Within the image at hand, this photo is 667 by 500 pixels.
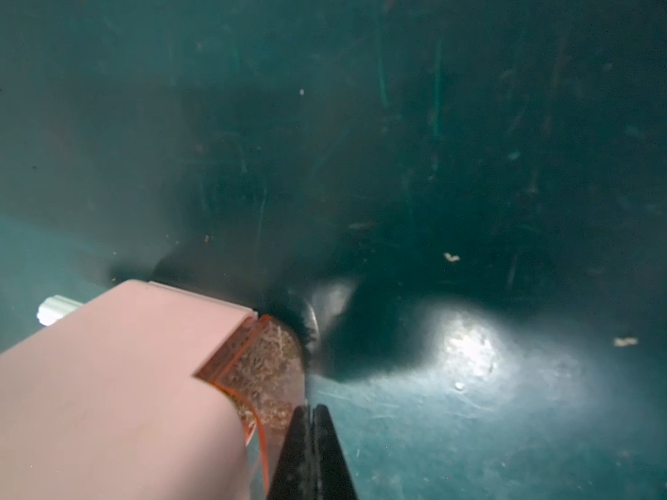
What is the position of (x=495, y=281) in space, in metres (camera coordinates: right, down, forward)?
(0.039, 0.007, 0.079)

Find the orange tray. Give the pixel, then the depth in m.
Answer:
(262, 361), 0.088 m

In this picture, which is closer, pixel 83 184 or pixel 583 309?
pixel 583 309

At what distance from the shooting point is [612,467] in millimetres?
90

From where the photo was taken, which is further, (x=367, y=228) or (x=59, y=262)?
(x=59, y=262)

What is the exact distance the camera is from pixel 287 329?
10.0 centimetres

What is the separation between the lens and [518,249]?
0.07 meters

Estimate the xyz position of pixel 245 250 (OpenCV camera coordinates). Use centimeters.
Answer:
(-2.8, 0.0, 9.5)

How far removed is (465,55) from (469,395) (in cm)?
8.1

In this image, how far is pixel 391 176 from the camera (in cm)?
7.6

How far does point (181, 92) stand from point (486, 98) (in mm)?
76

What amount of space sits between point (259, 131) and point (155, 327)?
0.06 m

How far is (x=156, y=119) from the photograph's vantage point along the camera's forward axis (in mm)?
86

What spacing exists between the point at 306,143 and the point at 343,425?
0.09 m

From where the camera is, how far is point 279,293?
97 mm

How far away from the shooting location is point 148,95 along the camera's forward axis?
8.4 centimetres

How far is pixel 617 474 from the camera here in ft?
0.29

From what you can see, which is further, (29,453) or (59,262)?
(59,262)
